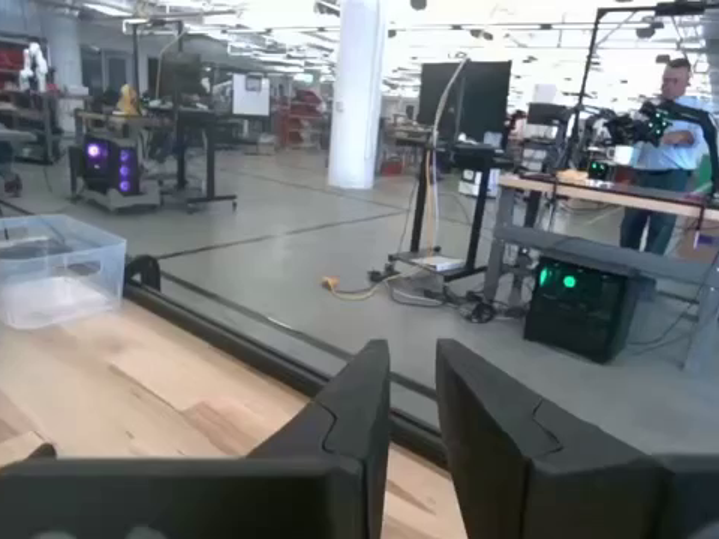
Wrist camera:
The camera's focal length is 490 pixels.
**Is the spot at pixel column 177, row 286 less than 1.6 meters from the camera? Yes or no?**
No.

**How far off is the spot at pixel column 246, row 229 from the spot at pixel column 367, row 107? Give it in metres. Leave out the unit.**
1.84

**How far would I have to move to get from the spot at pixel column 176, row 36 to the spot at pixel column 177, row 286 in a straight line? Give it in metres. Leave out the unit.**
2.93

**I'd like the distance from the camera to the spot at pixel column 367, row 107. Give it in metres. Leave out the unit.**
4.76

